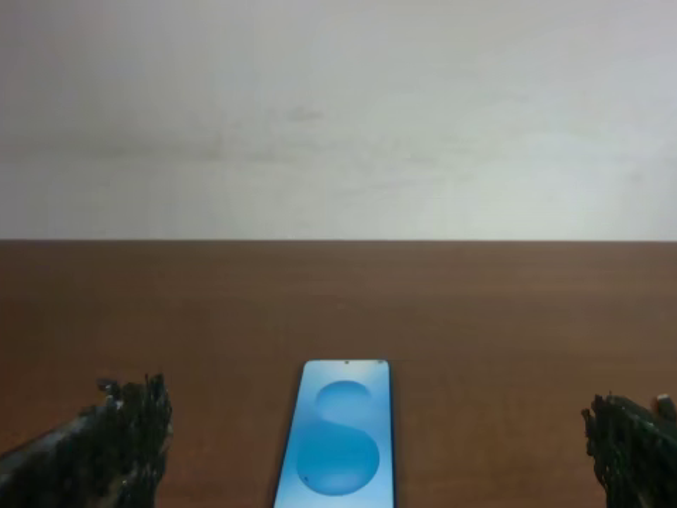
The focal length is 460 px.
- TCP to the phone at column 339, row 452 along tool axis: 5.8 in.
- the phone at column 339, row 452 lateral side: Left.
